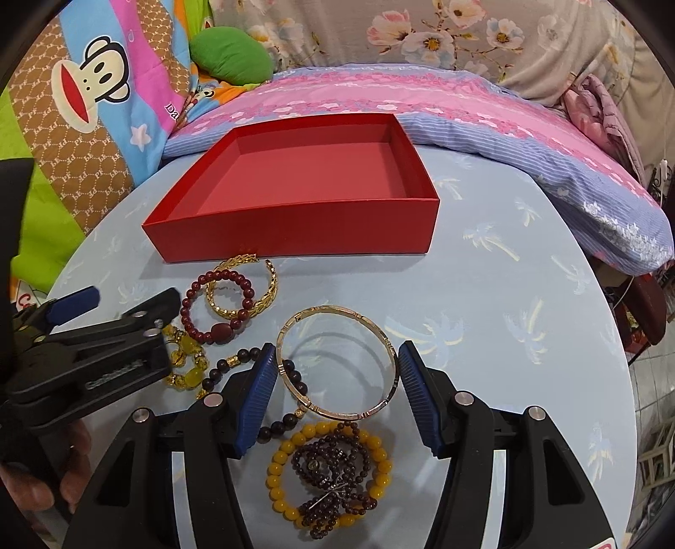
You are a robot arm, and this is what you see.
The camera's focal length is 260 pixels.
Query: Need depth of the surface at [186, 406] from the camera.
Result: About 13.2 cm.
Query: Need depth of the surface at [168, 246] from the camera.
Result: About 19.4 cm.
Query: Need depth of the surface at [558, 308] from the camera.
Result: About 15.2 cm.
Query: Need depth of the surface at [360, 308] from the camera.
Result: About 17.0 cm.
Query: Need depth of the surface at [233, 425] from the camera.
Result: About 6.5 cm.
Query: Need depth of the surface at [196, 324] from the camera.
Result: About 17.1 cm.
